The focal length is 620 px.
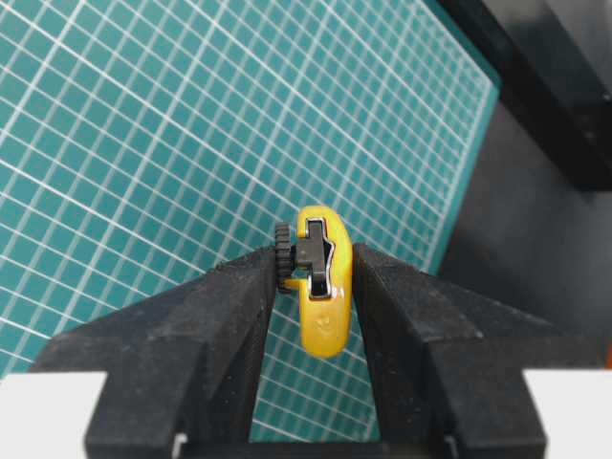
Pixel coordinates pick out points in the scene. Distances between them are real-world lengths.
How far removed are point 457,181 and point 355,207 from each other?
0.09 meters

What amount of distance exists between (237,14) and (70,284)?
0.442 feet

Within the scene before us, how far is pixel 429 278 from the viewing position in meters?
0.12

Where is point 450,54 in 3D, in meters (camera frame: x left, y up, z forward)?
(-0.086, 0.107, 0.361)

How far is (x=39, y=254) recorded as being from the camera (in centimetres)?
22.5

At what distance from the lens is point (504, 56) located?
38.7 cm

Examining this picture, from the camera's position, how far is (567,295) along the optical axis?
1.498 ft

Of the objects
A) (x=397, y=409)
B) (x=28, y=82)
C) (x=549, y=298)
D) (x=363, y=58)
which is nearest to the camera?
(x=397, y=409)

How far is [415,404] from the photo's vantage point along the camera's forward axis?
4.04 inches

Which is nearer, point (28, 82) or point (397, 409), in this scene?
point (397, 409)

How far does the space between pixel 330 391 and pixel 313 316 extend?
0.19 m

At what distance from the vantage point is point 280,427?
0.29m

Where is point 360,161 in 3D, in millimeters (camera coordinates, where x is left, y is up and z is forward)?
(-30, 40, 320)

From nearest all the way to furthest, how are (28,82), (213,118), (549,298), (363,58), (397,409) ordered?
(397,409) → (28,82) → (213,118) → (363,58) → (549,298)

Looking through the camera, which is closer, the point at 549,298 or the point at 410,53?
the point at 410,53

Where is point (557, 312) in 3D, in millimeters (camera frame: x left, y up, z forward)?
(-184, -53, 449)

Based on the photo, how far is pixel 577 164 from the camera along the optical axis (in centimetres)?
45.5

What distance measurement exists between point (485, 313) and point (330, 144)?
21.6cm

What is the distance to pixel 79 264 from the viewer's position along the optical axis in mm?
234

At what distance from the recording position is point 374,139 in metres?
0.33

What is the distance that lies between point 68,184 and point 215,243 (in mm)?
67

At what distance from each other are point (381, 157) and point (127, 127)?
0.14 m

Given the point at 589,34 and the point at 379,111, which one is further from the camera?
the point at 589,34
